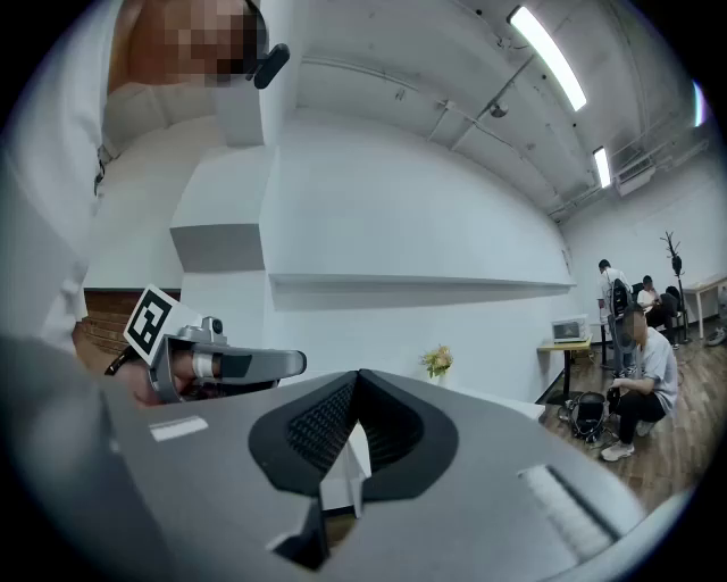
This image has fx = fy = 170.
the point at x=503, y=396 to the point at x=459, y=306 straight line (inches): 38.8
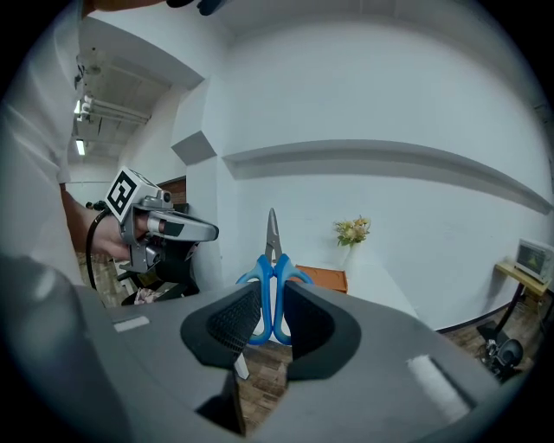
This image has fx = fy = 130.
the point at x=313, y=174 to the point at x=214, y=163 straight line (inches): 27.2
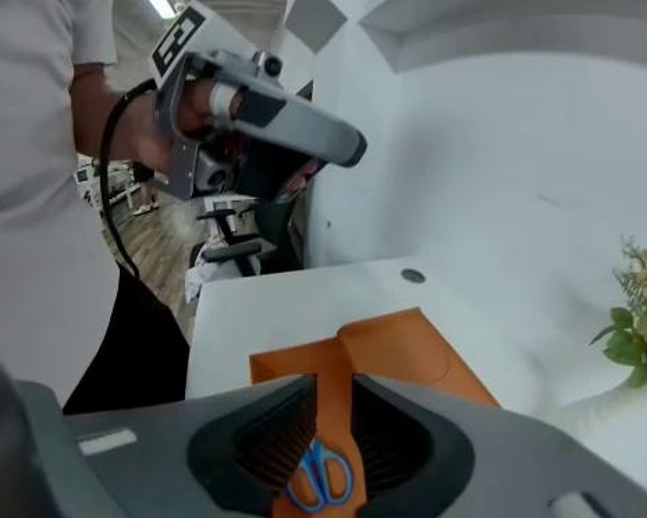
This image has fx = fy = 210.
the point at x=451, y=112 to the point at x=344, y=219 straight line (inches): 20.3
